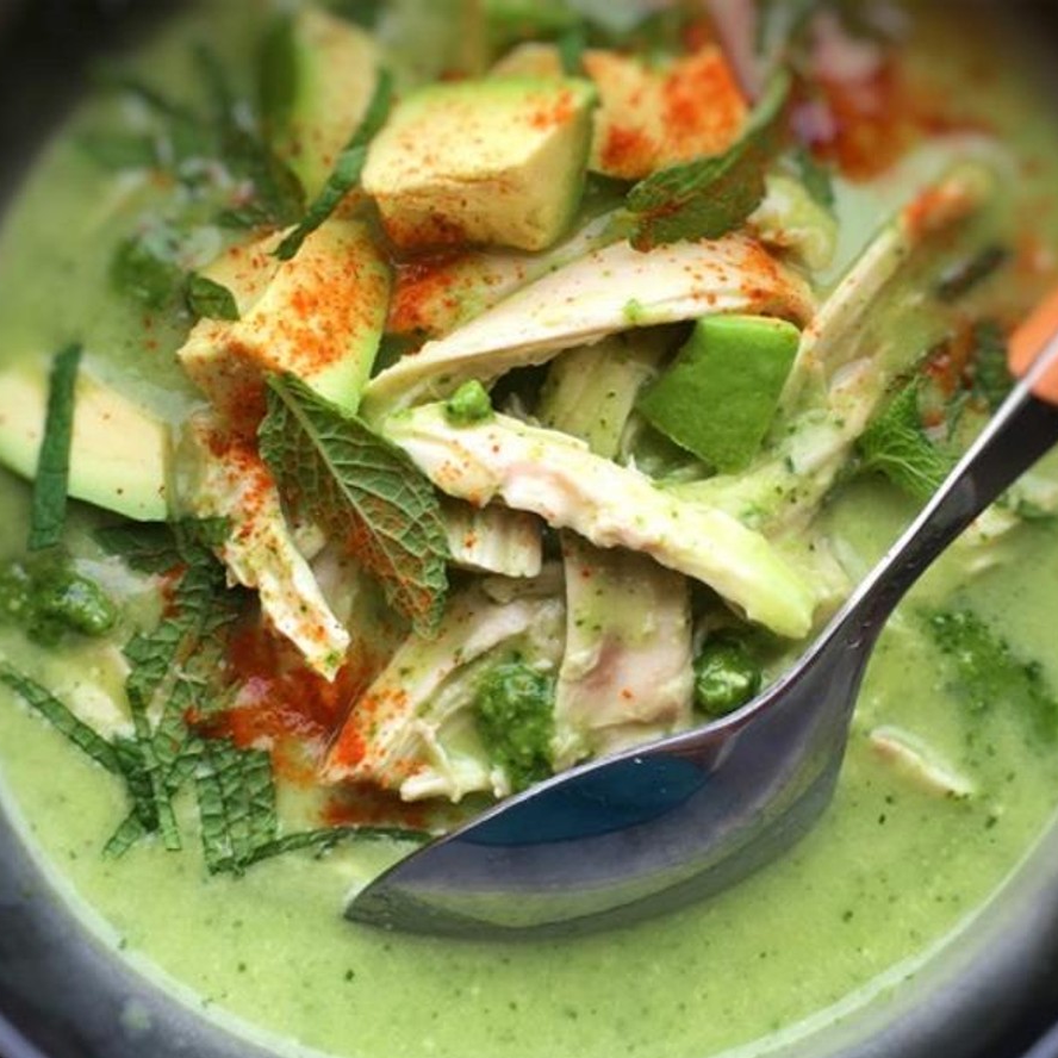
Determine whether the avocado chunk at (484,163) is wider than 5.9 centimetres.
Nope.
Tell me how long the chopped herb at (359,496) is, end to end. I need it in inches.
1.2 inches.
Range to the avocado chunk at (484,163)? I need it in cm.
30.0 centimetres.
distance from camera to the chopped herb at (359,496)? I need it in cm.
30.1 centimetres.
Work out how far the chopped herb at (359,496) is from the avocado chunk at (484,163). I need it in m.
0.037 metres.
